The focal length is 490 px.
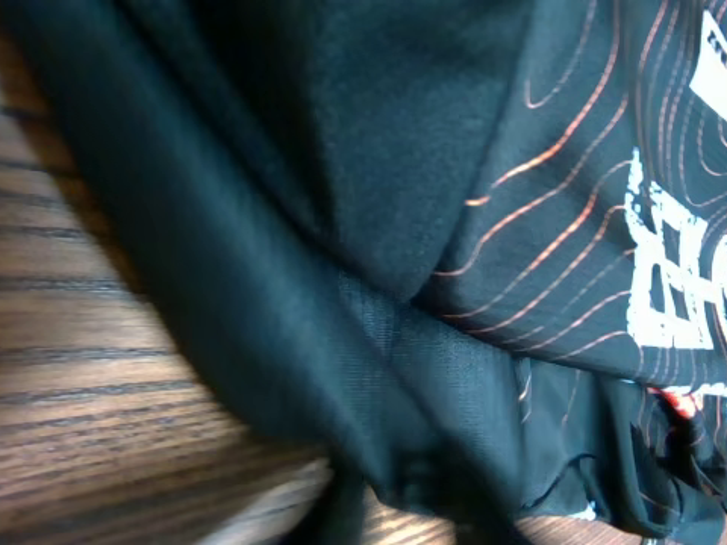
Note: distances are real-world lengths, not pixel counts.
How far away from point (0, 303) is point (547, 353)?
9.5 cm

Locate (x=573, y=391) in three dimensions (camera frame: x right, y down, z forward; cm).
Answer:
(6.1, 3.5, 13.8)

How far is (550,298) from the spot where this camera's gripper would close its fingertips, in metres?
0.04

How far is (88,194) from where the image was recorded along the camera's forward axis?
0.07 metres

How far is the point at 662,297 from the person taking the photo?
135mm

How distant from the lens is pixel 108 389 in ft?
0.25

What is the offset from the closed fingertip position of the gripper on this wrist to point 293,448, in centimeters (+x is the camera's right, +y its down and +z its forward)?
(-2.2, 0.0, 0.1)

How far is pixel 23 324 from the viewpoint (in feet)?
0.23

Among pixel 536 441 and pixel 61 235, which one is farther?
pixel 536 441

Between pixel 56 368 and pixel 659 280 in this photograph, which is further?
pixel 659 280

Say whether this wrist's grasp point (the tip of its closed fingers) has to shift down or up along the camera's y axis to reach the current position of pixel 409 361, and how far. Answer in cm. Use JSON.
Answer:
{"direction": "up", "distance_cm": 1.8}

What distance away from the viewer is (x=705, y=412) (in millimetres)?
209

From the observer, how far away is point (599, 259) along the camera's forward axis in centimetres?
10.5

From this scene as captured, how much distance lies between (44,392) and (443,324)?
62 millimetres

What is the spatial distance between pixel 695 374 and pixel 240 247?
0.536 ft

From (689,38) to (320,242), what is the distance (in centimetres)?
13.3

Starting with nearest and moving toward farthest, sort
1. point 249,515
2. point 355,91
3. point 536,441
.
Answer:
1. point 355,91
2. point 249,515
3. point 536,441

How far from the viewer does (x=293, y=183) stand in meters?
0.07

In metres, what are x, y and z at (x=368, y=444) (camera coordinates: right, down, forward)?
(0.001, 0.030, 0.085)

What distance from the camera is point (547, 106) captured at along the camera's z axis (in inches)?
3.47

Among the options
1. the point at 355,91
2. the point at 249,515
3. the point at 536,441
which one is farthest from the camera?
the point at 536,441

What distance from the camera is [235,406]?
8.6cm

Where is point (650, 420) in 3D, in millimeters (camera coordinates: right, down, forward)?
(107, 55, 173)

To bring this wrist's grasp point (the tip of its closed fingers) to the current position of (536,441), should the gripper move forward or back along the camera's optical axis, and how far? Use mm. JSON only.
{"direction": "forward", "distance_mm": 30}

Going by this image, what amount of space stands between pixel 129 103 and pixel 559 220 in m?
0.07

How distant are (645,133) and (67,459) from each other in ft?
0.48
